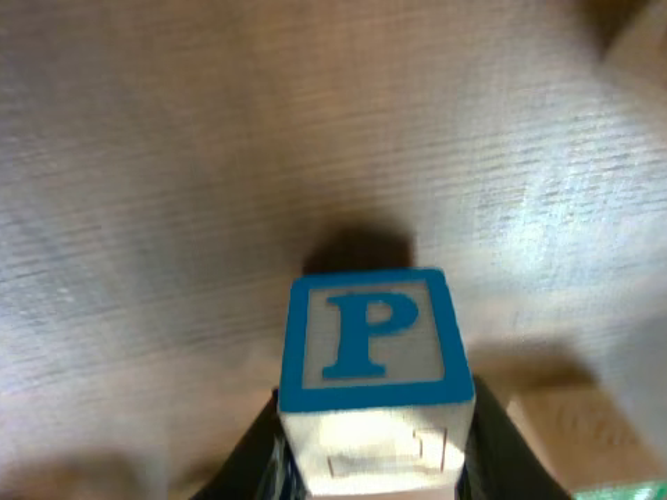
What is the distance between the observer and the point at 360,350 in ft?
0.238

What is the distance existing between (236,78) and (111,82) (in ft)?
0.060

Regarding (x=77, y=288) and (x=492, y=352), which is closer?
(x=77, y=288)

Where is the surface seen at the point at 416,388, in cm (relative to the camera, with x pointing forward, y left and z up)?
(6.6, -1.2, -2.1)

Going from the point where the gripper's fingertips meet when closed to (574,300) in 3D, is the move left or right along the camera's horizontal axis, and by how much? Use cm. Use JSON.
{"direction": "right", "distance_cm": 5.3}

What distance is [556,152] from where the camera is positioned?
0.084 meters

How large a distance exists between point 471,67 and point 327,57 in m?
0.024

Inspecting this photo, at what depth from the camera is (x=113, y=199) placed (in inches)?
3.17

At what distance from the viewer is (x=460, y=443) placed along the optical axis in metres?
0.070

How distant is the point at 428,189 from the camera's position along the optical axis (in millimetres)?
86

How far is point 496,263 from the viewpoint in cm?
9.7

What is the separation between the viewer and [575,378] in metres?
0.124

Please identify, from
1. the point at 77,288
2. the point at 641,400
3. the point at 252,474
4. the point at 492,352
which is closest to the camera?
the point at 252,474

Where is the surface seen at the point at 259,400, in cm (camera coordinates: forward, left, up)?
(11.3, 1.8, -3.7)

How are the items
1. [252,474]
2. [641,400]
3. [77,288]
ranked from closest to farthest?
[252,474]
[77,288]
[641,400]

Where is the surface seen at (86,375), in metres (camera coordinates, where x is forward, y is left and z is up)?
(0.102, 0.053, -0.027)

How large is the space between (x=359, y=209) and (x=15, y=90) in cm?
5.6

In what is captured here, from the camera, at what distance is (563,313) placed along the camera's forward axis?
10.8cm

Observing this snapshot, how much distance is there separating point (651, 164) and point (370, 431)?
78 millimetres

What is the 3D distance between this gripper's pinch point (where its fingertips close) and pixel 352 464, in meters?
0.021

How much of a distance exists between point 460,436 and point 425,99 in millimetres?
55

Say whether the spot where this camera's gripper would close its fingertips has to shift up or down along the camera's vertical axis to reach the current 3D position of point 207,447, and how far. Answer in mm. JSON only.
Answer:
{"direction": "down", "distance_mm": 18}

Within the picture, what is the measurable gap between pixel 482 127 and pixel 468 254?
28 mm

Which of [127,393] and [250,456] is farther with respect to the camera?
[127,393]

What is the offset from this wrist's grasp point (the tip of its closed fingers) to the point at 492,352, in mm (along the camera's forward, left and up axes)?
(17, -34, 8)

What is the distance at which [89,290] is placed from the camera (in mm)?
90

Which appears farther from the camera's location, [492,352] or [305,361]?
[492,352]
